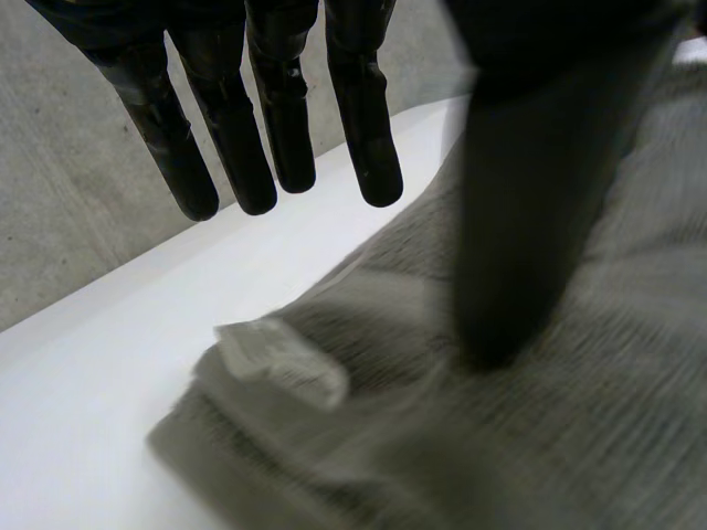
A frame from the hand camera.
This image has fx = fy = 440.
Question: Need the closer of the spot at pixel <91, 473> and the spot at pixel <115, 168> to the camera.
Answer: the spot at pixel <91, 473>

Question: Tell me the distance between the spot at pixel <266, 289> and the spot at pixel <91, 473>. A rough figure will do.
Answer: 17 cm

Question: Not the pixel distance, the real one: how far is the spot at pixel <9, 115> from the spot at pixel <21, 433>? A rough figure will do.
Answer: 39 cm

Question: nearer the camera? the spot at pixel <21, 433> or the spot at pixel <23, 309>
Answer: the spot at pixel <21, 433>

Question: What distance is the spot at pixel <266, 289> from the camera at? A rough figure will do.
Answer: 35 cm

Question: Need depth of the spot at pixel <76, 307> from the camera. A rough figure will do.
Answer: 48 cm

Question: Depth reading at the spot at pixel <9, 115>? A rough figure will do.
Answer: 48 cm

